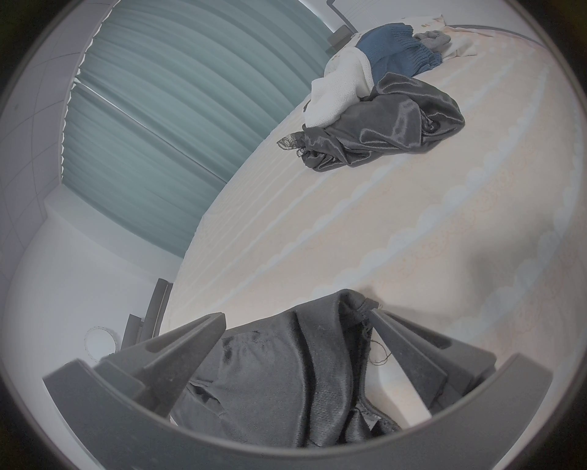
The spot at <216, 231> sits 0.622 meters from the camera.
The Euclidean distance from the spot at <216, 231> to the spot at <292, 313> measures 0.583 meters.
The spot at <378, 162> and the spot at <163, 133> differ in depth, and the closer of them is the spot at <378, 162>.
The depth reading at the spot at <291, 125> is 0.603 meters.
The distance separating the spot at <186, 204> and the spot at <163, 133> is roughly 0.848 meters.
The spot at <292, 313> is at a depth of 0.142 meters.
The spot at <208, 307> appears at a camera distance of 0.325 meters.
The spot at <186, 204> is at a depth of 1.667 meters.
